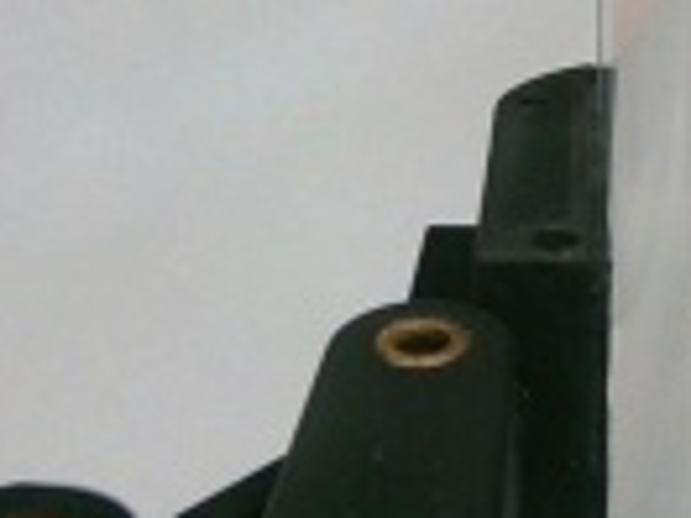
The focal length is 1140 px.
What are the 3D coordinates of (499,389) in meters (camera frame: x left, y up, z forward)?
(-0.009, -0.008, 0.068)

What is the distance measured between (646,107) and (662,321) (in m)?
0.02

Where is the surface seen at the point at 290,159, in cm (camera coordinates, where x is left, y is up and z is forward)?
(1.3, 2.6, 29.6)

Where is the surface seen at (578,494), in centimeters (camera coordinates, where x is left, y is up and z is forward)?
(-1.7, -1.7, 8.4)

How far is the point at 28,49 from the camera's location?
34.4 cm

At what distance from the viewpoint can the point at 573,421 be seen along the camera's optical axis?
0.08 metres

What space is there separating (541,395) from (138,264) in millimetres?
208

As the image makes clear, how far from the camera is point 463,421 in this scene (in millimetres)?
65

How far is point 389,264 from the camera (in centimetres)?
26.7

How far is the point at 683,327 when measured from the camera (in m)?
0.09

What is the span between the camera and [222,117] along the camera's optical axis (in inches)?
12.27

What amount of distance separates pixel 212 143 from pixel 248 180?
0.060ft

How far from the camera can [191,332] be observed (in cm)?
26.2

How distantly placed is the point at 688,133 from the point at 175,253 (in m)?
0.22

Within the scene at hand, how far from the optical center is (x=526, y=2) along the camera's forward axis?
328 mm

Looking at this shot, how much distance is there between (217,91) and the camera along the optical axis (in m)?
0.32

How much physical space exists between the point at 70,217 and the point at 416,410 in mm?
238
